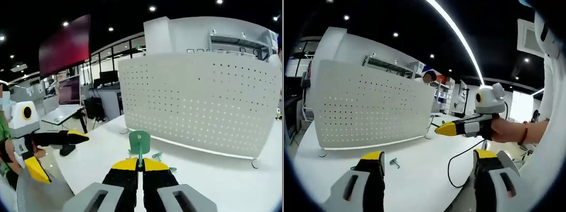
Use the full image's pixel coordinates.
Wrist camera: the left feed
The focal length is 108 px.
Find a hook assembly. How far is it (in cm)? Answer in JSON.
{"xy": [139, 142], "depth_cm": 12.6}
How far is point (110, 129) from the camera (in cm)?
61.6
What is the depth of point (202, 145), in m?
0.363
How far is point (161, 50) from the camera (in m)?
2.378
